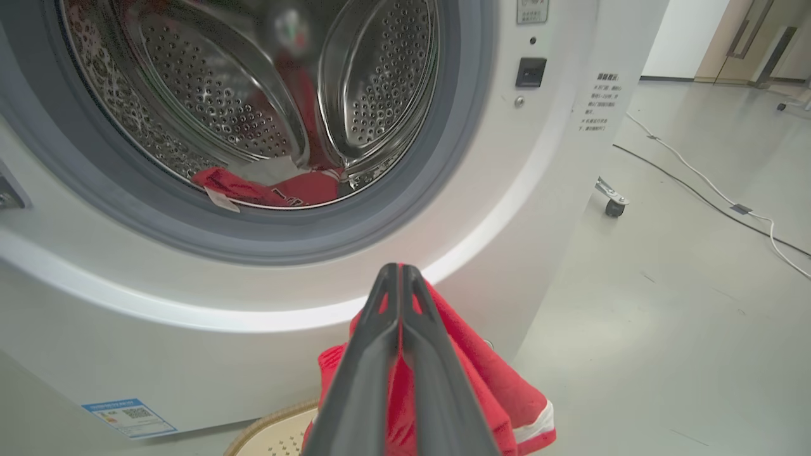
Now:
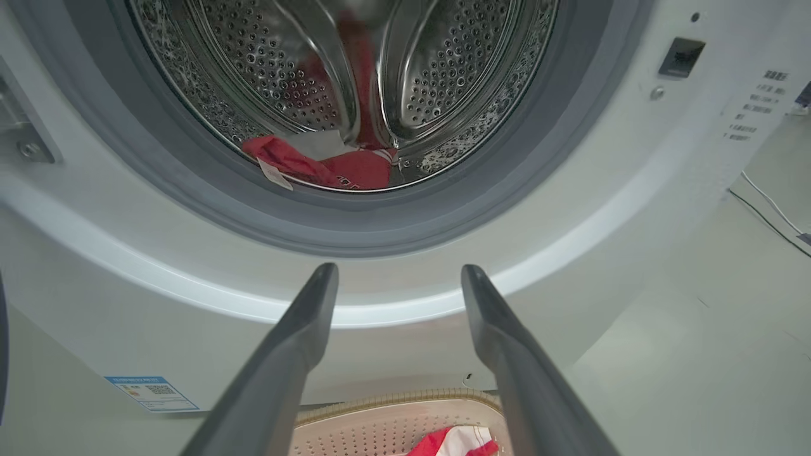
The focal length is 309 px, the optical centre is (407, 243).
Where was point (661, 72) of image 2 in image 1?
[518, 85]
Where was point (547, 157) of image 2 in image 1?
[443, 161]
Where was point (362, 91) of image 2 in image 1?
[308, 118]
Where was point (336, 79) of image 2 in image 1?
[281, 110]
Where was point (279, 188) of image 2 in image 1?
[226, 211]
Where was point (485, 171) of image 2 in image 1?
[400, 178]
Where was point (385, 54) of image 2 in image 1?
[323, 84]
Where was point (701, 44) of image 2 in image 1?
[543, 60]
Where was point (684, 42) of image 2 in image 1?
[529, 60]
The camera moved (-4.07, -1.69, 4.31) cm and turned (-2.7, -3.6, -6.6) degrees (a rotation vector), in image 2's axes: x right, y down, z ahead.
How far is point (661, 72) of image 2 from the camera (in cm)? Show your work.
Same point in image 1: (518, 85)
Lens distortion: too large to triangulate
Depth by eye ≈ 18.0 cm
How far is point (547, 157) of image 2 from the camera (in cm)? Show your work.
Same point in image 1: (443, 161)
Lens distortion: small
Without the rotation = (443, 161) rotated by (2.7, 3.6, 6.6) degrees = (474, 150)
Disparity in x = 474 − 547 = -73 px
Pixels from centre = 474 − 407 = 67 px
Depth = (focal length × move right − pixels from centre × move ahead) ÷ disparity = (309 × (-4.07) − 67 × 4.31) ÷ (-73) = (-1257.63 − 288.77) ÷ (-73) = -1546.4 ÷ (-73) = 21.2 cm
